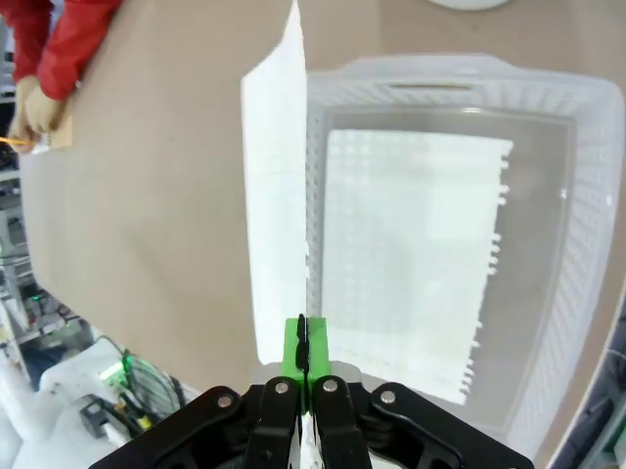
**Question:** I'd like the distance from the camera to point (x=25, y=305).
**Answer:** 231.5 centimetres

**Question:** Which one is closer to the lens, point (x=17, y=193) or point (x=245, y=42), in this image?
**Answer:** point (x=245, y=42)

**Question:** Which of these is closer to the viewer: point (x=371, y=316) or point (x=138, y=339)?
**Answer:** point (x=371, y=316)

